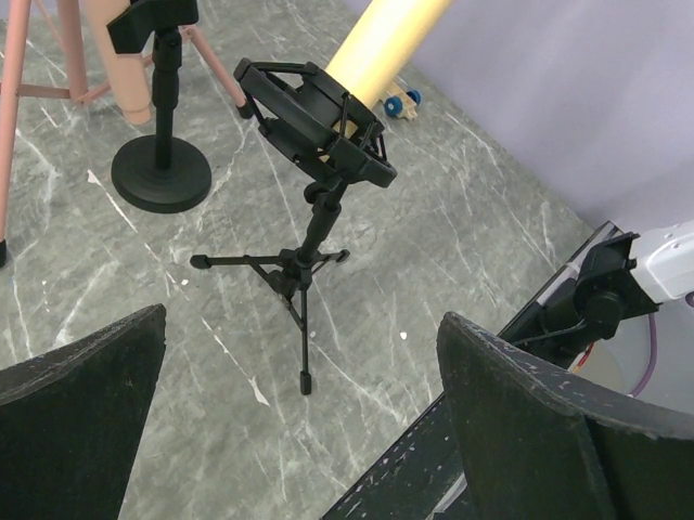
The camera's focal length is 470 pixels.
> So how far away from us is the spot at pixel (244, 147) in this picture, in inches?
Maybe 23.7 in.
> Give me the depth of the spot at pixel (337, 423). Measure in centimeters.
It's about 44.9 cm away.
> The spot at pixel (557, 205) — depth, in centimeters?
Estimated at 77.5 cm.
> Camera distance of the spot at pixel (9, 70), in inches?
That's 14.0 in.
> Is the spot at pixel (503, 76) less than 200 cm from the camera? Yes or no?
yes
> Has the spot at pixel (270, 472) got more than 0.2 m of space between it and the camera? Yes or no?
yes
